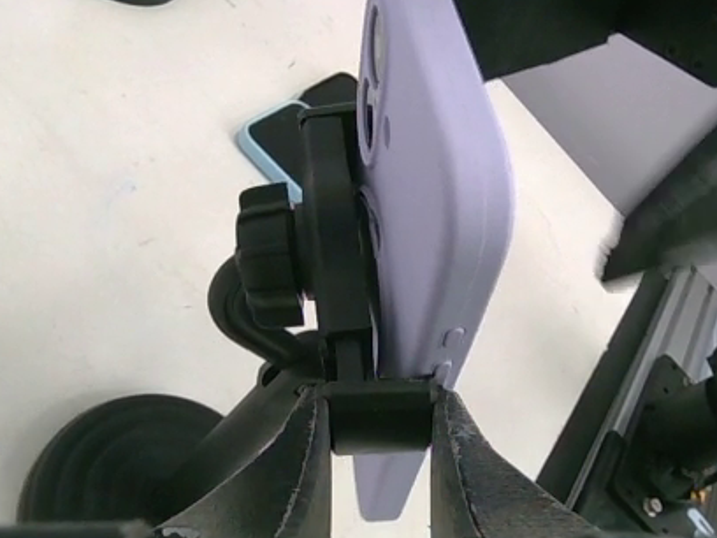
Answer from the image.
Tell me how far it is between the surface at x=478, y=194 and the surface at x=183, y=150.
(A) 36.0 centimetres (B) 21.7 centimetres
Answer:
(A) 36.0 centimetres
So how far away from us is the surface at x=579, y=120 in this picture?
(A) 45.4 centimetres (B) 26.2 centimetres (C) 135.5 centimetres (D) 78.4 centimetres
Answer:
(D) 78.4 centimetres
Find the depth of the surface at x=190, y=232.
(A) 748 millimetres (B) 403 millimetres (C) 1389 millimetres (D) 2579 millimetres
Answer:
(B) 403 millimetres
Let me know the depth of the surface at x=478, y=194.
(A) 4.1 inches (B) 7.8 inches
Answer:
(A) 4.1 inches
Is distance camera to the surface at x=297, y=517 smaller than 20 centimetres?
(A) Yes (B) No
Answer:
(A) Yes
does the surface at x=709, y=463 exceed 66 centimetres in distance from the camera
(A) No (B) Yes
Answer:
(A) No
